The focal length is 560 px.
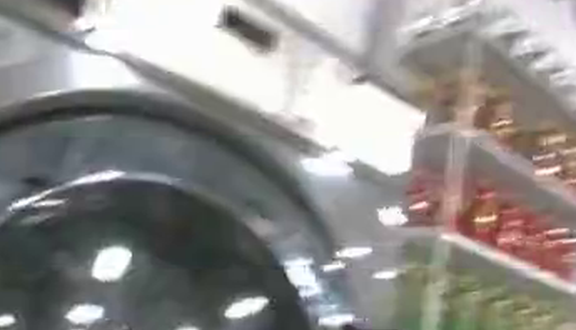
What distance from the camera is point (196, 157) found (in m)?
0.529

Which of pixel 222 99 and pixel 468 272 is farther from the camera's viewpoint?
pixel 468 272

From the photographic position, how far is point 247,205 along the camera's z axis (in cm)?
56.3

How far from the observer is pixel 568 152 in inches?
86.79

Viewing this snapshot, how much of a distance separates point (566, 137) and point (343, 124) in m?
1.911

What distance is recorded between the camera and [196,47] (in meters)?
0.519

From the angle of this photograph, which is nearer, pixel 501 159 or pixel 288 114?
pixel 288 114

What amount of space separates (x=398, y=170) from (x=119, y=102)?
372 mm

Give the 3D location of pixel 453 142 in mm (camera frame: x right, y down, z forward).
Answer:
(478, -62, 1708)

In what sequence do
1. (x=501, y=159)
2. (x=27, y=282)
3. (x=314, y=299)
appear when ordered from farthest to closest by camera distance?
(x=501, y=159) → (x=314, y=299) → (x=27, y=282)

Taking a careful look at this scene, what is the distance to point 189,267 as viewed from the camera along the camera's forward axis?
0.553 m

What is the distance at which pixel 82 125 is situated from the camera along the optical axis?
0.459 m

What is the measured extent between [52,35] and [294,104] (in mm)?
255

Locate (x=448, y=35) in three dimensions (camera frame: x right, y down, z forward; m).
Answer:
(0.481, -0.391, 1.800)

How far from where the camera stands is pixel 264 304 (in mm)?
599

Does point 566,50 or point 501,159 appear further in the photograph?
point 566,50

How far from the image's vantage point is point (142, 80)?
485 millimetres

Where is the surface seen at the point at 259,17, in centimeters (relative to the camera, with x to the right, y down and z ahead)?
(-3.1, -14.8, 57.2)

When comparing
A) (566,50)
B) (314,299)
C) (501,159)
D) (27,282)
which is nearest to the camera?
(27,282)

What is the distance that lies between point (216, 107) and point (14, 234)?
0.218 meters

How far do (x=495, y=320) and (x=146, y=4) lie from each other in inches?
71.15

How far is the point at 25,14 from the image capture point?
17.19 inches

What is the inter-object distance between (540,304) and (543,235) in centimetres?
27.1
